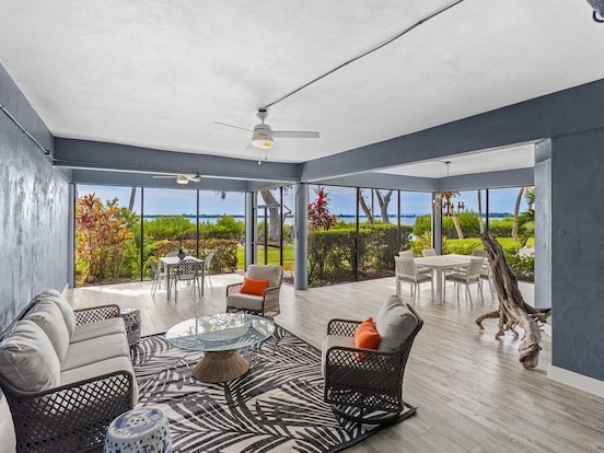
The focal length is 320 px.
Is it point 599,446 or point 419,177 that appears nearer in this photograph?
point 599,446

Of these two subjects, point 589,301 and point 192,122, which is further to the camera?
point 192,122

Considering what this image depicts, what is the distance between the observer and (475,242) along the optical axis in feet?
30.5

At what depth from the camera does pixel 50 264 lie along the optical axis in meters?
4.92

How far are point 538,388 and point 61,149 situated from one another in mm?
6726

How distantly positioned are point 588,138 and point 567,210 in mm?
671

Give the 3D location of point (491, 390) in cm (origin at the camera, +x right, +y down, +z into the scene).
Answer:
(173, 149, 299)

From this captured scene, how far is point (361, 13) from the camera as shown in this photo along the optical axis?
1961 mm

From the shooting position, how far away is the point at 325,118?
4.04 m

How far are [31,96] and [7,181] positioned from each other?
1162mm

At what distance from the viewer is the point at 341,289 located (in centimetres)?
731

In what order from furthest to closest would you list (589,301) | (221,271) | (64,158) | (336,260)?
(221,271) > (336,260) > (64,158) > (589,301)

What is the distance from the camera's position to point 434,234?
986 centimetres

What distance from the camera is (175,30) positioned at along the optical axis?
2110 millimetres

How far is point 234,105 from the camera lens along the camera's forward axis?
3.53 m

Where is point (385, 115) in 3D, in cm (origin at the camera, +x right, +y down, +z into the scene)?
(101, -135, 395)

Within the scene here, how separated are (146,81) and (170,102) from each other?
0.53m

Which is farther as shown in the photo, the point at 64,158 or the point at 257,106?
the point at 64,158

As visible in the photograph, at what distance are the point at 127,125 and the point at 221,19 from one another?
2.91 metres

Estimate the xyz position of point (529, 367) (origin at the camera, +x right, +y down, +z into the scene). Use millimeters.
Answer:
(2370, 1469, 3431)

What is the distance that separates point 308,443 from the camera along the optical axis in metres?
2.26

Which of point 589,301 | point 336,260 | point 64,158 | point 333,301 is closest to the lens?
point 589,301

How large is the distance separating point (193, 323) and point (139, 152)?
344 cm
